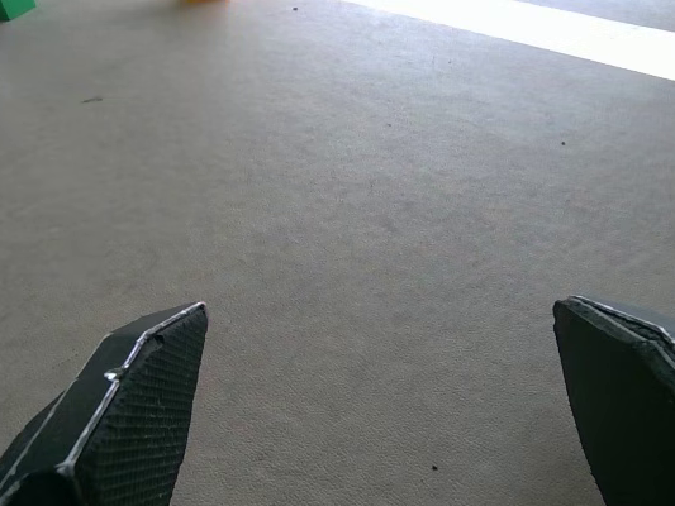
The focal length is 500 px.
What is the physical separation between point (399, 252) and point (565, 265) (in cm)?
4.6

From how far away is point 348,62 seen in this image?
25.4 centimetres

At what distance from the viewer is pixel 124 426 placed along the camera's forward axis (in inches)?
2.59

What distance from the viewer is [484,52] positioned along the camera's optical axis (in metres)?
0.253

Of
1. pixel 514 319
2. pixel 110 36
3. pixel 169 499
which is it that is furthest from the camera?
pixel 110 36

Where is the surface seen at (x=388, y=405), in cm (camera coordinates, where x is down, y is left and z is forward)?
(3.4, -1.1, 11.2)

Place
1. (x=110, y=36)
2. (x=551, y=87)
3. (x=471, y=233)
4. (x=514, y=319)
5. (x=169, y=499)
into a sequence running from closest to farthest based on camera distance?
1. (x=169, y=499)
2. (x=514, y=319)
3. (x=471, y=233)
4. (x=551, y=87)
5. (x=110, y=36)

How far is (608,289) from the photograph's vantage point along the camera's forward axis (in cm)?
13.0

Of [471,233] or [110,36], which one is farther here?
[110,36]

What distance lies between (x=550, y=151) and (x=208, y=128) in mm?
136

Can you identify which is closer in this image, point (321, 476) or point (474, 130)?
point (321, 476)

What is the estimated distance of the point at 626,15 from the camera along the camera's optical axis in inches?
10.91

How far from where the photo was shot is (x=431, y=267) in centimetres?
14.2

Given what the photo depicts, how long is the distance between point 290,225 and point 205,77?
131mm

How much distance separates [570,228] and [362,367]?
79mm

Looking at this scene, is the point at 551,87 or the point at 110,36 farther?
the point at 110,36

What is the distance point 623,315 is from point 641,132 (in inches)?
5.47

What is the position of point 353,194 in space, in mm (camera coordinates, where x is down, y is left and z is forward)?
(-20, -5, 170)

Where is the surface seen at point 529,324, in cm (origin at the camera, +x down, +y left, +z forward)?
(1.8, -4.8, 12.5)

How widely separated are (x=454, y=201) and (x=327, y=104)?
8.7cm

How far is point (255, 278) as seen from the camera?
0.144 metres

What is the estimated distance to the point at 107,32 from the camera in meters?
0.317

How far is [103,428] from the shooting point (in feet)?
0.201
